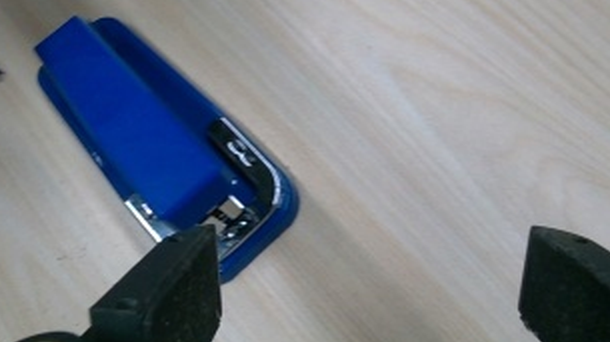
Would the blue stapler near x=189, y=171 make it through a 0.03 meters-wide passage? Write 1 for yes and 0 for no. 0
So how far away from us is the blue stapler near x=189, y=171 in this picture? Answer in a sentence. I'd say 0.126 meters.
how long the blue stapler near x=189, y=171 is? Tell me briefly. Somewhere around 0.114 meters.
